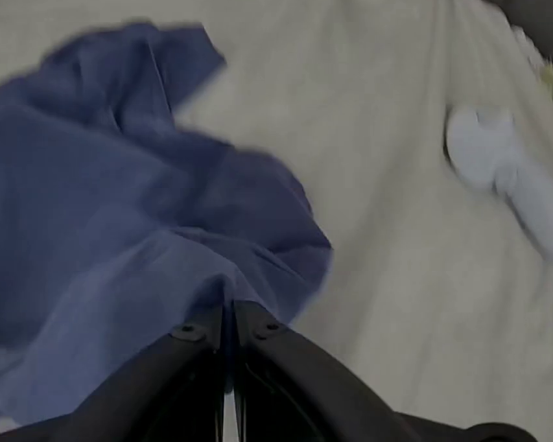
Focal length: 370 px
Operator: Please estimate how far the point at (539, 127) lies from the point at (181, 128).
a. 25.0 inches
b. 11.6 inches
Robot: b
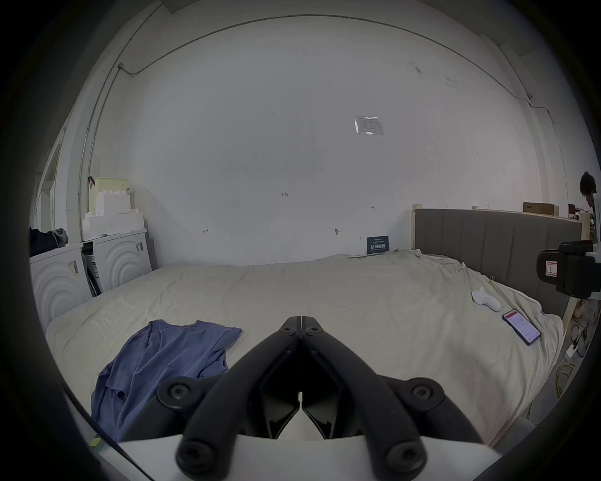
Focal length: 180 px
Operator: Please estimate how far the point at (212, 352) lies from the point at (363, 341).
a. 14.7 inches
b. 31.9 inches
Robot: a
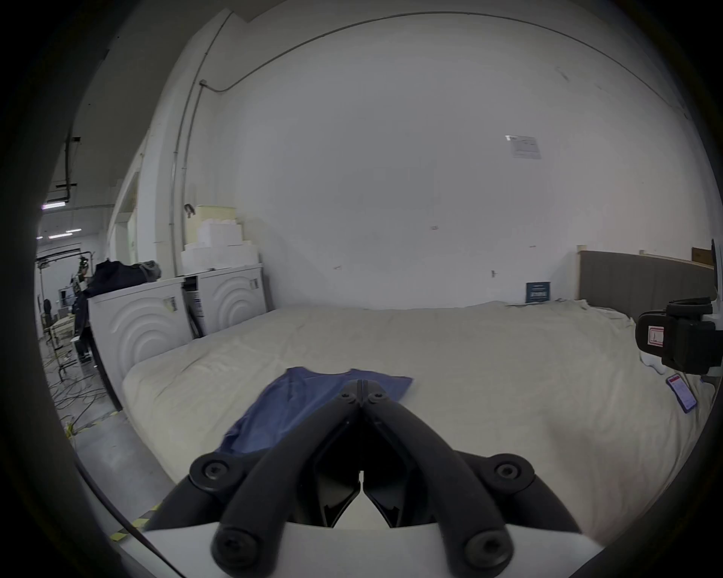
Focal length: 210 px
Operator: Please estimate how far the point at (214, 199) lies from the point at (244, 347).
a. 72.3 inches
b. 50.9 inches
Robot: a
